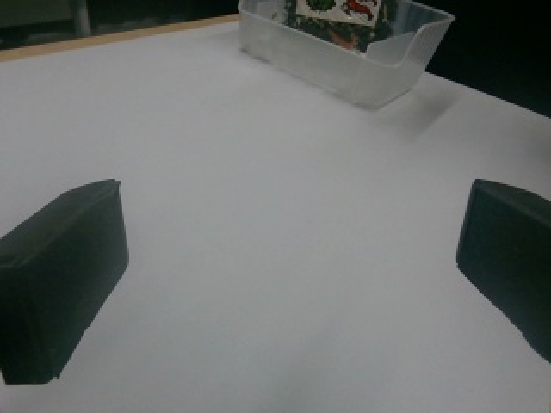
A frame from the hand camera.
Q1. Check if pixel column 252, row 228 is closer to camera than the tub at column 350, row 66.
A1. yes

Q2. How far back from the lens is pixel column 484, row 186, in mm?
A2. roughly 86 mm

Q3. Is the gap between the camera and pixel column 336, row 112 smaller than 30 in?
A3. yes

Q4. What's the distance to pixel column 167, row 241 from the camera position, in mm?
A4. roughly 228 mm

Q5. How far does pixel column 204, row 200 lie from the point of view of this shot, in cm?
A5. roughly 26.2 cm

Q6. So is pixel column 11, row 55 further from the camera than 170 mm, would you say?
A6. yes

